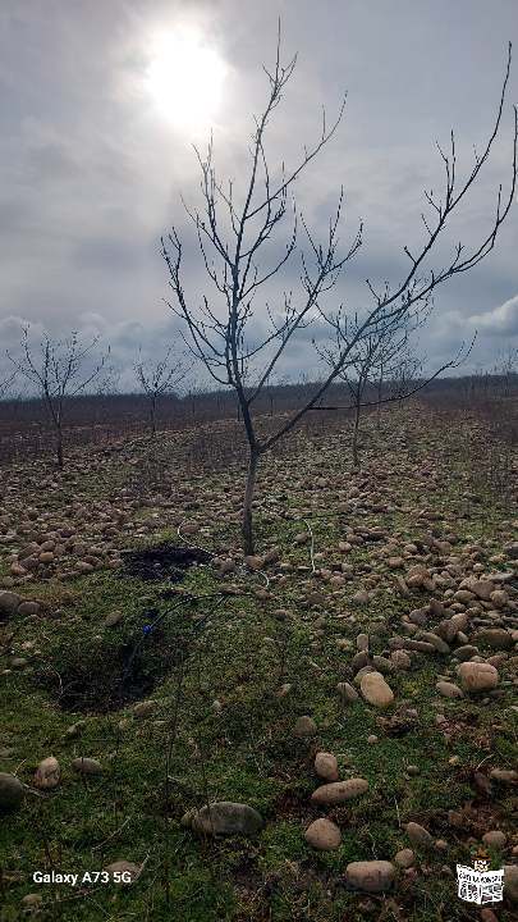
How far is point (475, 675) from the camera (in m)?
4.023
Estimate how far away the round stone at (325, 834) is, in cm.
283.0
